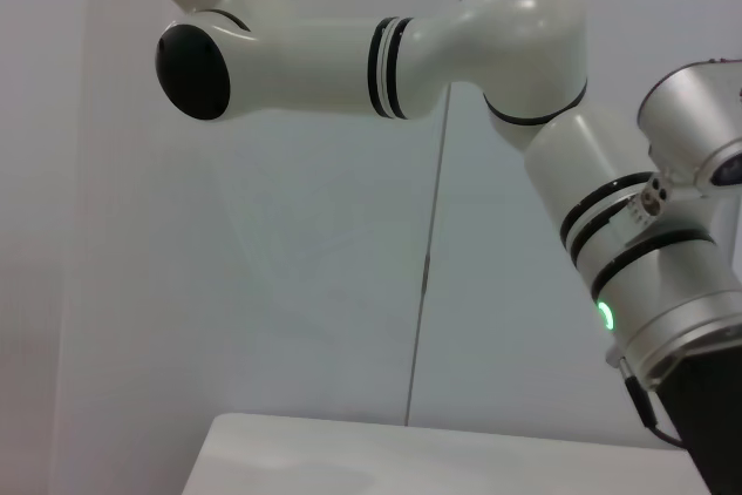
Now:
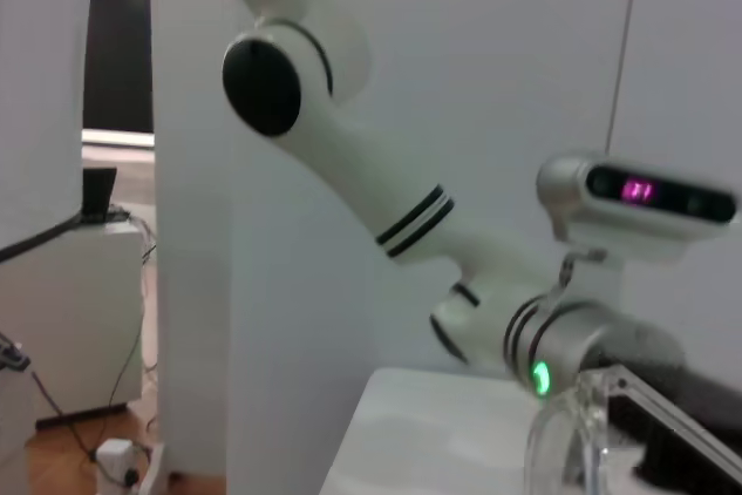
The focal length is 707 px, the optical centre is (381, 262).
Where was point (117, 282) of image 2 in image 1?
out of view
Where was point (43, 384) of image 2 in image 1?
out of view
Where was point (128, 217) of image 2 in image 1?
out of view
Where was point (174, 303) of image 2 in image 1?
out of view
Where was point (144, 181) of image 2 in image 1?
out of view
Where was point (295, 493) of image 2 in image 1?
out of view
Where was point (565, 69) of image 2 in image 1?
[396, 135]
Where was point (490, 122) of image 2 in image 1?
[331, 178]
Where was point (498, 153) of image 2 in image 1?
[338, 206]
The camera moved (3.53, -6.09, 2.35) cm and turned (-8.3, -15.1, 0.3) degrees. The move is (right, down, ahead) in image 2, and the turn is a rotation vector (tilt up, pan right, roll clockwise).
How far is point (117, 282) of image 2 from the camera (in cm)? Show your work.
In image 1: out of view, so can't triangulate
Estimated depth ~ 179.6 cm
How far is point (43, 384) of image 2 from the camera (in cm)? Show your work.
In image 1: out of view, so can't triangulate
Estimated depth ~ 173.3 cm
